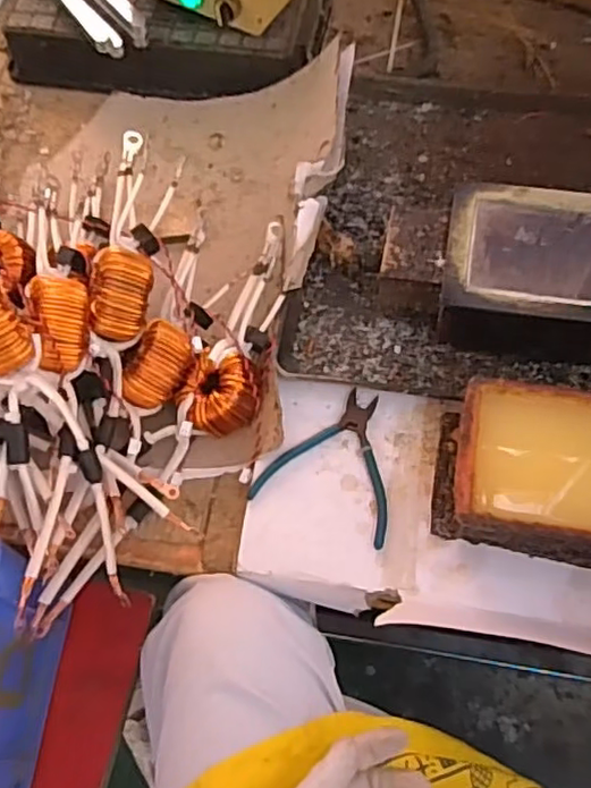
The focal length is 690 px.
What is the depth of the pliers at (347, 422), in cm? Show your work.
Edge pixels: (377, 396), (377, 551)
Actual size across the line of sight ≈ 14.2 cm
Apparent size = 551 - 396 = 155 px
Distance from the camera = focal length × actual size / apparent size = 690 × 14.2 / 155 = 63.2 cm
